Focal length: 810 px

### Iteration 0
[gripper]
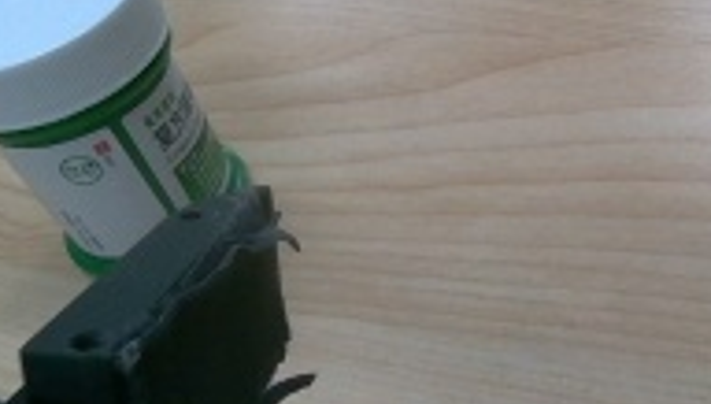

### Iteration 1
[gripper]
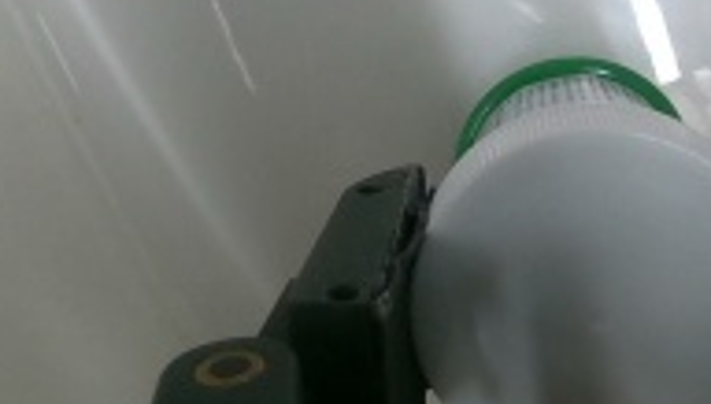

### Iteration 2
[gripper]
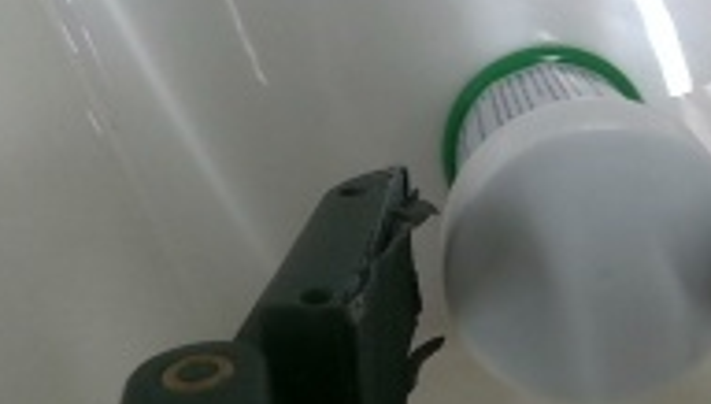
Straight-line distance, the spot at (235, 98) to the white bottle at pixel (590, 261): 8.6 cm.
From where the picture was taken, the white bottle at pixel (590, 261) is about 8.6 cm away.
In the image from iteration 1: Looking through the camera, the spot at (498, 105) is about 13.9 cm away.
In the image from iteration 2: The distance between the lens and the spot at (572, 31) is 14.3 cm.
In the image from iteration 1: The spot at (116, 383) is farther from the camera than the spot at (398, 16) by 3.4 cm.
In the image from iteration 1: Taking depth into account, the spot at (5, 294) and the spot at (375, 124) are 7.7 cm apart.
